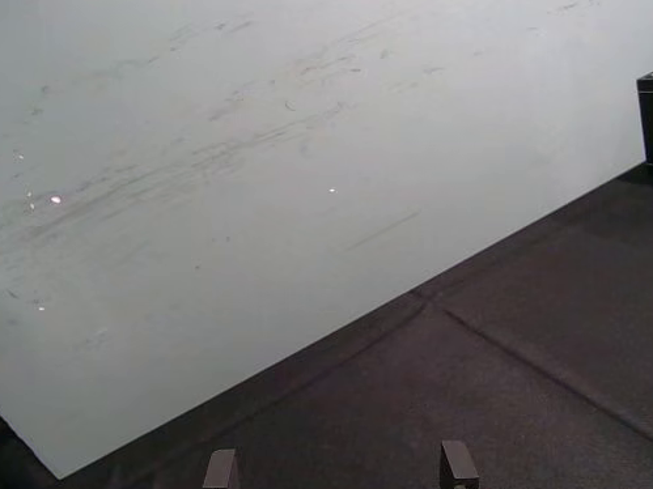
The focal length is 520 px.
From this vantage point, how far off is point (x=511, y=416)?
~0.375 m

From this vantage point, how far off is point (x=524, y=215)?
~0.829 m

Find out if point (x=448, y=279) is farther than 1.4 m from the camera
Nope

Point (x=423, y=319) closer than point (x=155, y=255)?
Yep

